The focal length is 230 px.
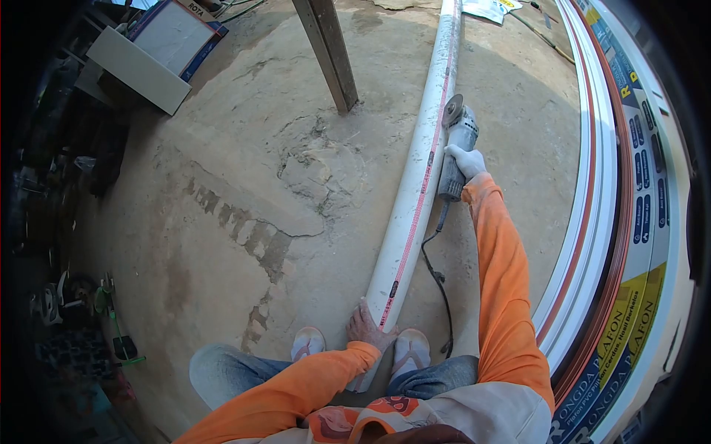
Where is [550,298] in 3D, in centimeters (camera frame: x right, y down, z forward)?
(56.0, 20.6, 46.2)

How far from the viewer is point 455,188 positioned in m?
0.436

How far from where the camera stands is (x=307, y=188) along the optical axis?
61.3 centimetres

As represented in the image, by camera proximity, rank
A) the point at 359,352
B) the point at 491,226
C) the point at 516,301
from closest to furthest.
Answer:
the point at 516,301 < the point at 491,226 < the point at 359,352

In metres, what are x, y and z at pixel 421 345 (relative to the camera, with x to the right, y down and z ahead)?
(0.164, 0.307, 0.522)

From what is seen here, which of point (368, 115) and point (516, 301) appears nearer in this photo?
point (516, 301)

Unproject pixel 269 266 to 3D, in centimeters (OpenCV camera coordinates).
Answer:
(-27.0, 11.5, 64.3)

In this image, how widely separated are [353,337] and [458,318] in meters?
0.279

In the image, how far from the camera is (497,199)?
35.5cm

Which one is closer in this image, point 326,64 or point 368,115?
point 326,64

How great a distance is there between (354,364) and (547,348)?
0.593 meters

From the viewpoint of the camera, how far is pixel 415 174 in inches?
19.54

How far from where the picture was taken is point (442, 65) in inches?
20.24

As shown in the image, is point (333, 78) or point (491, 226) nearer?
point (491, 226)

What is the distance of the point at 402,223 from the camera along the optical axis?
0.491 metres

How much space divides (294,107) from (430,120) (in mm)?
458

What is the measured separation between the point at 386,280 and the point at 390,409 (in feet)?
0.974

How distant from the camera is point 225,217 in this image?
68.6 centimetres

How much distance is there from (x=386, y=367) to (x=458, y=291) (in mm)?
289

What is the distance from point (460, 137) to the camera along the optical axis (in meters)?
0.440

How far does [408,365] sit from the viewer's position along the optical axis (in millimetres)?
489

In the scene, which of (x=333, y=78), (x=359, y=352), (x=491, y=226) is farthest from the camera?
(x=333, y=78)

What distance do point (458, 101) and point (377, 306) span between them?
1.675 ft
